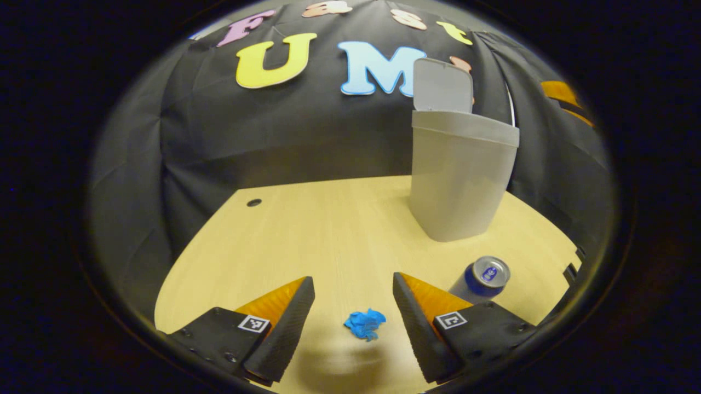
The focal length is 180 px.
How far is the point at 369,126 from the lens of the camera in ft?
2.09

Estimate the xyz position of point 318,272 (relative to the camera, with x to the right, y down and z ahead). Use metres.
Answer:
(-0.056, 0.157, 0.302)

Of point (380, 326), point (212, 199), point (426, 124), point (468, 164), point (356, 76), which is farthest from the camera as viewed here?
point (212, 199)

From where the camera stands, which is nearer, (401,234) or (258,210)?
(401,234)

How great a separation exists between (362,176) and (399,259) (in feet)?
1.65

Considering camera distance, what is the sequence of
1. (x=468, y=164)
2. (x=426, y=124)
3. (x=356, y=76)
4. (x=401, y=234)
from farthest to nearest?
(x=356, y=76) → (x=401, y=234) → (x=426, y=124) → (x=468, y=164)

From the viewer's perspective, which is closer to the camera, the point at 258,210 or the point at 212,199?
the point at 258,210

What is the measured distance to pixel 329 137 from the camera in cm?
64.4

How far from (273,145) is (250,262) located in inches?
20.17

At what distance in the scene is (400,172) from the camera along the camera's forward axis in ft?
2.50

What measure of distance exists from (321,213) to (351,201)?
0.381 ft

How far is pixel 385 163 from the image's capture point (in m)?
0.73

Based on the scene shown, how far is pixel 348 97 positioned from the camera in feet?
1.85

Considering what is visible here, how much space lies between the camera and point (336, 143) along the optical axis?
0.66m

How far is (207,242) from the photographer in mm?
358

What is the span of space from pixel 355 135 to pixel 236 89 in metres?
0.56

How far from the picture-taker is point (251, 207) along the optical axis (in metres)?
0.54

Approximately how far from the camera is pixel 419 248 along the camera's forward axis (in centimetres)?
34.7

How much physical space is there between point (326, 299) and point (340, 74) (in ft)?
2.52

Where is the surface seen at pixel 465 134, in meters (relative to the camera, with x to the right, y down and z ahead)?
(0.202, -0.127, 0.233)

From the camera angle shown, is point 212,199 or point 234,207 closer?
point 234,207

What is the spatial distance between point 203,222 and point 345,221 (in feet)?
2.93

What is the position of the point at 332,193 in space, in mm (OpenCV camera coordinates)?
(-56, -21, 615)
